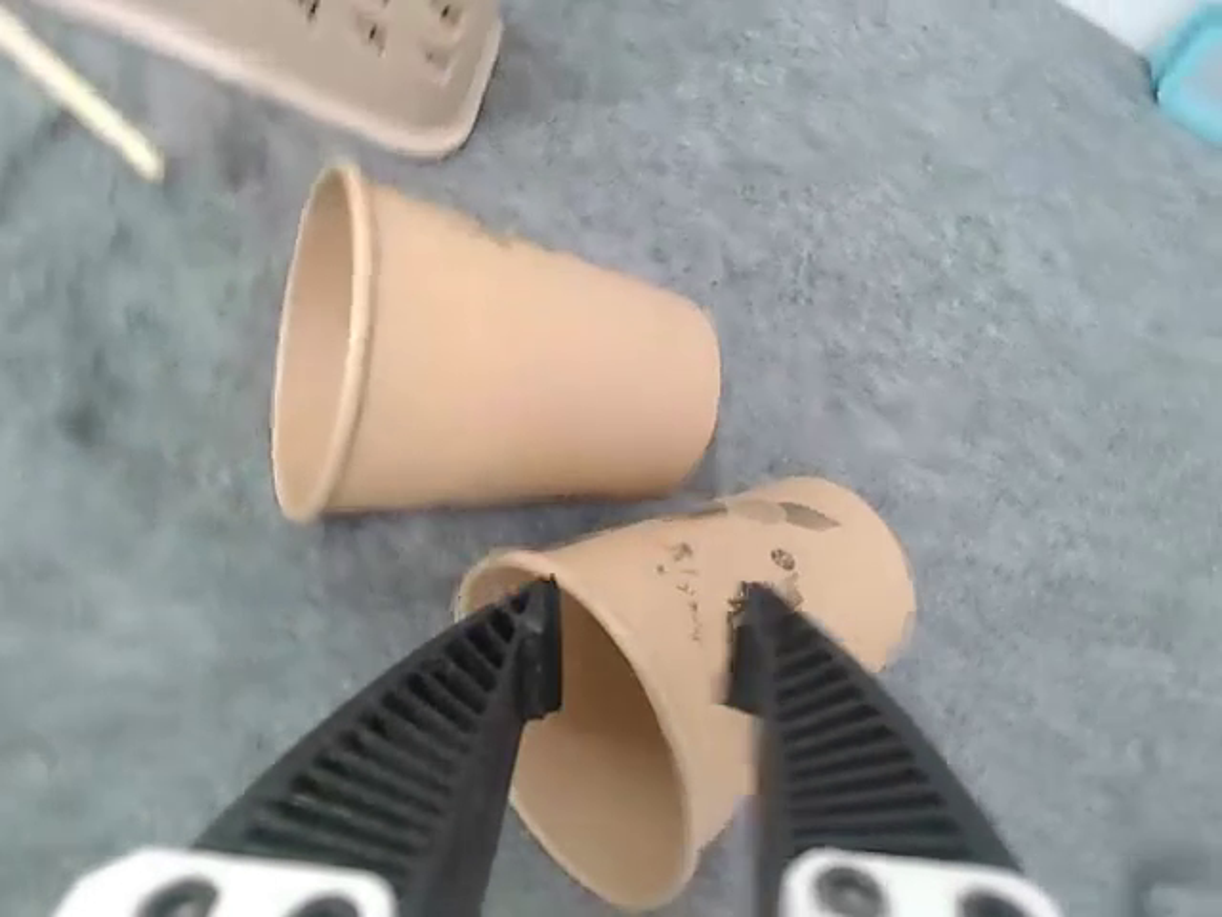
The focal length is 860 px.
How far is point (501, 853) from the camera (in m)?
0.20
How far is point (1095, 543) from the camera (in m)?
0.31
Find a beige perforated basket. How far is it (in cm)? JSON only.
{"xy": [396, 71], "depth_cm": 22.2}
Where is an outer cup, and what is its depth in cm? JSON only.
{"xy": [464, 363], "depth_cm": 16.2}
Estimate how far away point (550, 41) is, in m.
0.29
